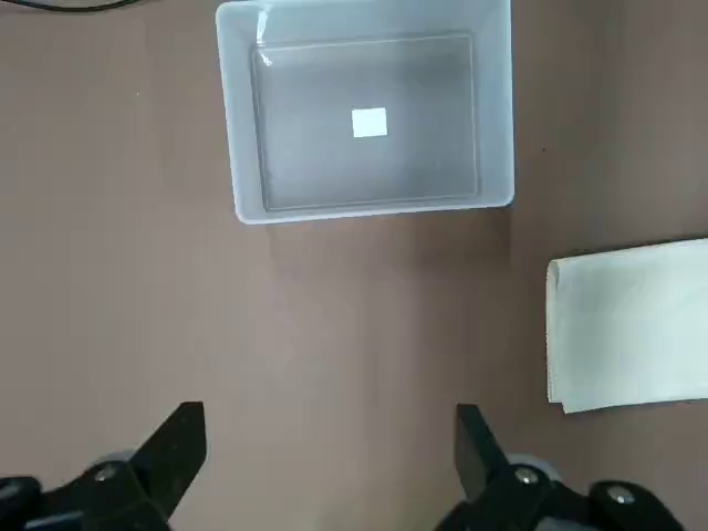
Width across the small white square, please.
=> 4.6 cm
